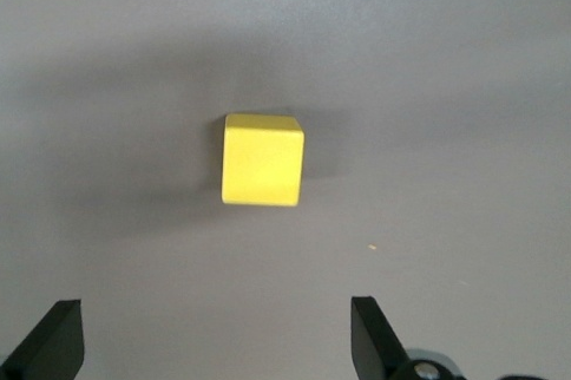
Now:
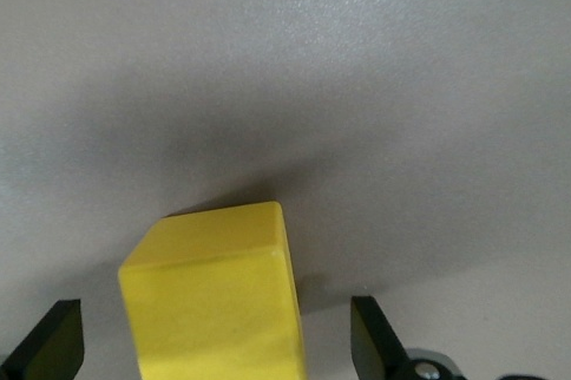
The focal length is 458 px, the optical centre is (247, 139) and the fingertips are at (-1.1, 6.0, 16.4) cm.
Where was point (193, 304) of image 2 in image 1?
[258, 150]
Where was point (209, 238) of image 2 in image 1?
[267, 124]
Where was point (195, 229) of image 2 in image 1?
[257, 118]
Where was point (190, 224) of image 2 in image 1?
[252, 117]
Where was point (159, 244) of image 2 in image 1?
[241, 121]
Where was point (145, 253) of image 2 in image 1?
[235, 121]
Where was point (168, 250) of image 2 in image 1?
[247, 122]
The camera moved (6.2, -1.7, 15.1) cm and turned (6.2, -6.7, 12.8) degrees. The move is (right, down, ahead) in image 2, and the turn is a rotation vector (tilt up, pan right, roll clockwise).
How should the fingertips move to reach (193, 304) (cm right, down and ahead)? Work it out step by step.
Same point in image 1: (258, 150)
Lens distortion: small
Corrected for the turn = (258, 150) rotated by (-6.2, 6.7, -12.8) degrees = (320, 191)
Disparity in x = 320 - 193 = 127 px
Pixels from centre = 320 - 247 = 73 px
Depth = (focal length * move right - pixels from centre * move ahead) / disparity = (458 * 6.2 - 73 * 15.1) / 127 = (2839.6 - 1102.3) / 127 = 1737.3 / 127 = 13.7 cm
Right of the camera = (x - centre x) * depth / focal length = (193 - 247) * 13.7 / 458 = -1.6 cm
Down from the camera = (y - centre y) * depth / focal length = (304 - 139) * 13.7 / 458 = 4.9 cm
From the fingertips = (right, down, depth) - fingertips = (-1.6, 4.9, 13.7) - (-1.1, 6.0, 16.4) = (-0.5, -1.1, -2.7) cm
Between the fingers? maybe
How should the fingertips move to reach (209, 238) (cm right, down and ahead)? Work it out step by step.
Same point in image 1: (267, 124)
Lens distortion: small
Corrected for the turn = (267, 124) rotated by (-6.2, 6.7, -12.8) degrees = (323, 163)
Disparity in x = 323 - 209 = 114 px
Pixels from centre = 323 - 247 = 76 px
Depth = (focal length * move right - pixels from centre * move ahead) / disparity = (458 * 6.2 - 76 * 15.1) / 114 = (2839.6 - 1147.6) / 114 = 1692 / 114 = 14.8 cm
Right of the camera = (x - centre x) * depth / focal length = (209 - 247) * 14.8 / 458 = -1.2 cm
Down from the camera = (y - centre y) * depth / focal length = (238 - 139) * 14.8 / 458 = 3.2 cm
From the fingertips = (right, down, depth) - fingertips = (-1.2, 3.2, 14.8) - (-1.1, 6.0, 16.4) = (-0.1, -2.8, -1.6) cm
Between the fingers? no
